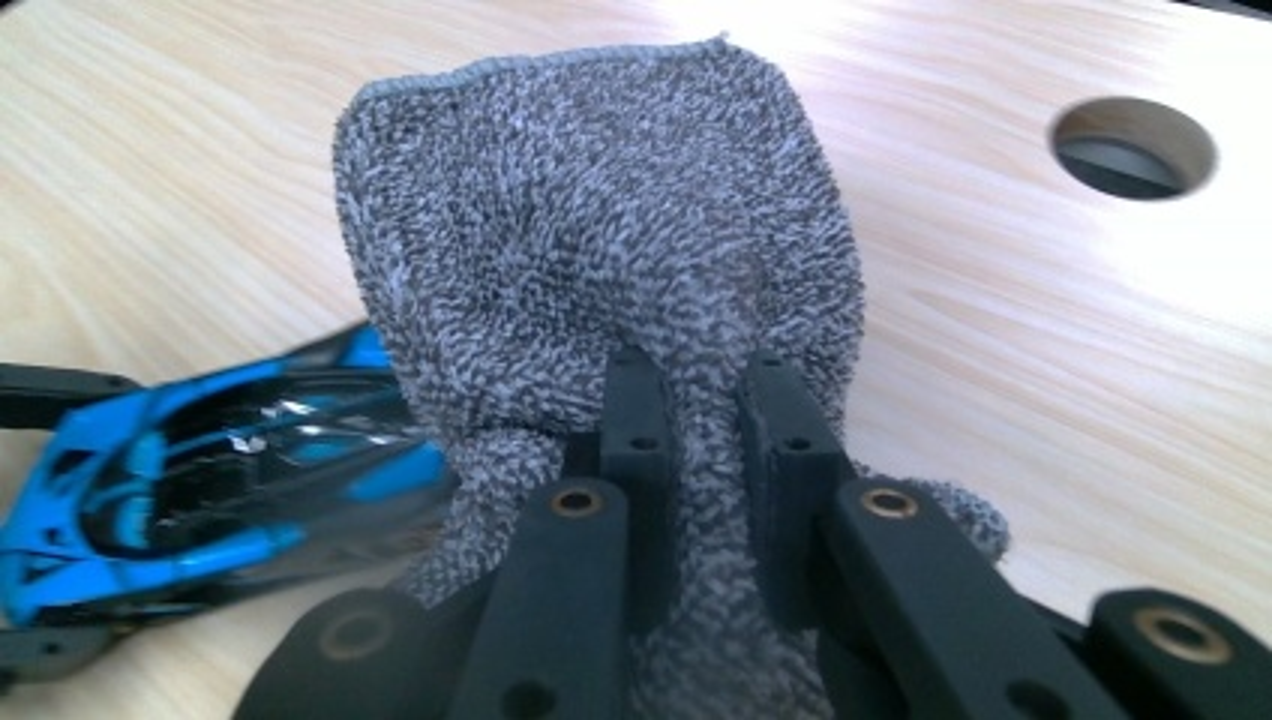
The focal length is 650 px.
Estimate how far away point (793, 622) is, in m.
0.082
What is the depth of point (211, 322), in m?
0.235
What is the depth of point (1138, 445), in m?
0.172
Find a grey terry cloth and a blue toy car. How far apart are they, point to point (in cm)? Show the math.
Grey terry cloth: at (589, 196), depth ≈ 11.4 cm
Blue toy car: at (223, 484), depth ≈ 16.9 cm
Gap in the image plane ≈ 11.7 cm
Depth gap = 16.9 − 11.4 = 5.5 cm
Straight-line distance = √(gap in the image plane² + depth gap²) = √(11.7² + 5.5²) = 12.9 cm
